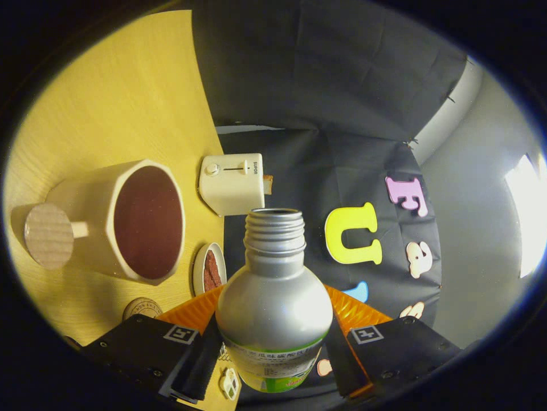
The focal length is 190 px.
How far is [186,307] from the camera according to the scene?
0.090m

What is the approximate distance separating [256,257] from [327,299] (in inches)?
2.01

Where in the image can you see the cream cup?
(90, 205)

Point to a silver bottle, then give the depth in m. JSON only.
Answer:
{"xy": [273, 308], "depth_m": 0.074}

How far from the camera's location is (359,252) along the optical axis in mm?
738

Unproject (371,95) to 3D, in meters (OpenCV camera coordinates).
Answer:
(0.592, -0.779, 0.824)

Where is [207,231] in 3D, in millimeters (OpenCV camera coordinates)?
(-178, 79, 476)

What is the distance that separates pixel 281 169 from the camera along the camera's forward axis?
88.6 cm

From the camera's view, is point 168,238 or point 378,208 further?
point 378,208

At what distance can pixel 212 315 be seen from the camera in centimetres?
8.7

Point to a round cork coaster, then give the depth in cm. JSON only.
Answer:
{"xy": [142, 308], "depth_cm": 14.0}

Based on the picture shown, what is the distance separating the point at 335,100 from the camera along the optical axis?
2.862 ft

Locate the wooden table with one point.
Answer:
[130,103]

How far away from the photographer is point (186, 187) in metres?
0.356

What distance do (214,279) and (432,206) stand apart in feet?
4.471

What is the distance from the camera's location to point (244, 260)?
67.7 centimetres

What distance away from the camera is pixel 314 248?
733 millimetres

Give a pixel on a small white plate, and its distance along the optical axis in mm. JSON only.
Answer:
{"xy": [199, 273], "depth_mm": 309}

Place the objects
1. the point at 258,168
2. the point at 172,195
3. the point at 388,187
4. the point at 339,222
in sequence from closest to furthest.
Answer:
the point at 172,195 → the point at 258,168 → the point at 339,222 → the point at 388,187

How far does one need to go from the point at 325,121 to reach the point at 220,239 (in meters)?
0.964

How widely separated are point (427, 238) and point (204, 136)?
1274 mm

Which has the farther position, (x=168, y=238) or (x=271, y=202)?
(x=271, y=202)

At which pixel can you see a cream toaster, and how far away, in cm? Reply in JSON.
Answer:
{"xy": [233, 182], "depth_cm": 42.3}
